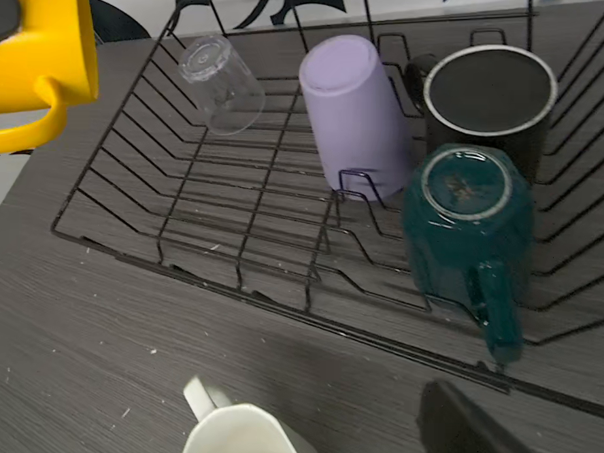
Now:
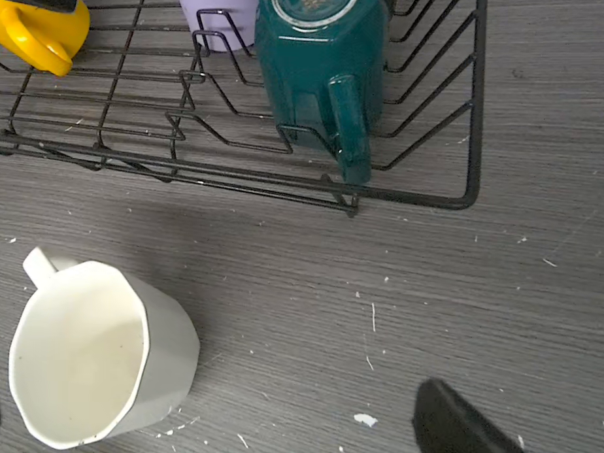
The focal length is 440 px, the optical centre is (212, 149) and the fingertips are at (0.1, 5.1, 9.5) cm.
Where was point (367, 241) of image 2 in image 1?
[516, 418]
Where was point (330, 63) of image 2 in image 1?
[480, 251]
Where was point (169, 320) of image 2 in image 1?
out of view
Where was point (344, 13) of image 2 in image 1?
[495, 211]
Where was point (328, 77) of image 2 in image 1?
[477, 262]
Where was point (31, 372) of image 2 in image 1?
out of view
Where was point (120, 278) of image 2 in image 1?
[276, 426]
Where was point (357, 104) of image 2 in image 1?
[508, 291]
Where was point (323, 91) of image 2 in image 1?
[471, 272]
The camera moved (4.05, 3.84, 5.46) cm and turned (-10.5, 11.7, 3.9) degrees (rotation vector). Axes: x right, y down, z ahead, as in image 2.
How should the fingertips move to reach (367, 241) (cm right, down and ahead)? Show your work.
Match in image 1: (516, 418)
Lens distortion: small, but non-square pixels can throw off triangulation
Depth by eye ≈ 31.0 cm
Right of the camera ≈ 10.9 cm
Down from the camera ≈ 6.1 cm
From the fingertips = (right, down, depth) − fingertips = (10.9, 6.1, 31.0) − (0.1, 5.1, 9.5) = (10.8, 1.0, 21.5) cm
Would closing now pinch that exact spot? no
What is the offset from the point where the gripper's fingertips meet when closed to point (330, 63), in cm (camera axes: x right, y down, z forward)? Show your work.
Match in image 1: (480, 251)
Lens distortion: small, but non-square pixels can throw off triangulation
Depth by eye ≈ 23.3 cm
Right of the camera ≈ 6.2 cm
Down from the camera ≈ -4.3 cm
From the fingertips = (right, down, depth) − fingertips = (6.2, -4.3, 23.3) − (0.1, 5.1, 9.5) = (6.1, -9.4, 13.8) cm
Would closing now pinch that exact spot? no
